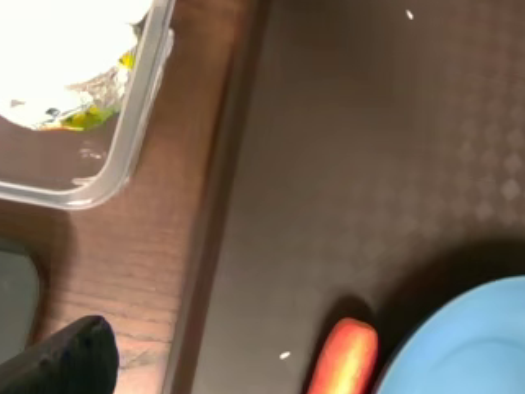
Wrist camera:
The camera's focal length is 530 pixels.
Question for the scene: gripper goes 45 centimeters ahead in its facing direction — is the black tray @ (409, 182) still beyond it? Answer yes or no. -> no
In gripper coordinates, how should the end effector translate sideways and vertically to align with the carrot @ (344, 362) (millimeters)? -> To center the carrot @ (344, 362) on the tool axis, the gripper moves 1 millimeter right and 152 millimeters down.
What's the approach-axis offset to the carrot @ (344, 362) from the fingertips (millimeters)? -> Estimated 137 millimeters.
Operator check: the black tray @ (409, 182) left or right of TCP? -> I'm going with right.
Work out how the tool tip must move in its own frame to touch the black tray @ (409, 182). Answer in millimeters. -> It's 43 millimeters right, 90 millimeters down and 226 millimeters forward.
